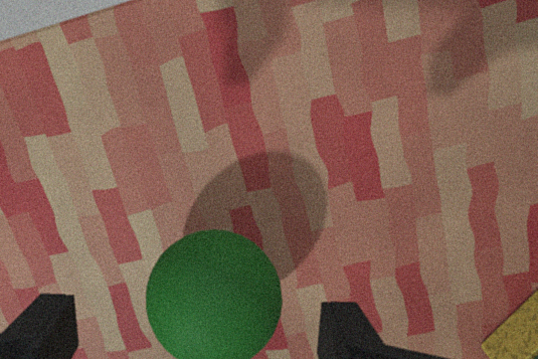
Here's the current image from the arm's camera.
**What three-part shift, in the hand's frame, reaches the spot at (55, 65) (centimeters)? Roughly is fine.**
8 cm left; 8 cm up; 10 cm forward.

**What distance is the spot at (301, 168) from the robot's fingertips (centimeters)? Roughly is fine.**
Approximately 11 cm.

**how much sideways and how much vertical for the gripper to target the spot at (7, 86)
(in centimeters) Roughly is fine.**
11 cm left; 7 cm up.

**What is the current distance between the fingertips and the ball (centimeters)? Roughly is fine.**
Approximately 4 cm.

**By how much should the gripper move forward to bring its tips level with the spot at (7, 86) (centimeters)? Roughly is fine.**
Approximately 10 cm.

